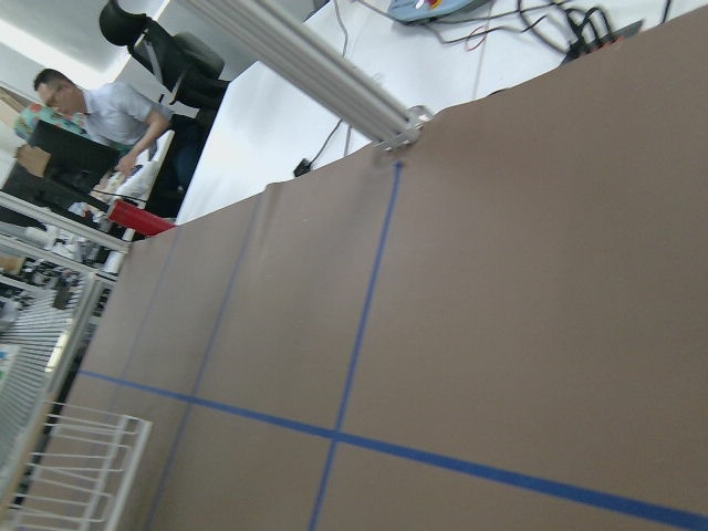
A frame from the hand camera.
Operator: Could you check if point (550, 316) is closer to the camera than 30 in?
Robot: Yes.
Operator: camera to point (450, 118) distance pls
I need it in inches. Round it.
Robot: 25 in.
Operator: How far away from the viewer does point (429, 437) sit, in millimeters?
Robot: 485 mm.
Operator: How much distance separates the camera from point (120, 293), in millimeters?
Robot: 1309 mm.
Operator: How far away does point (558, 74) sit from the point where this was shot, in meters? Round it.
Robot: 0.53 m.
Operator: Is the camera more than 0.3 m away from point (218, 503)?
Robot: Yes.
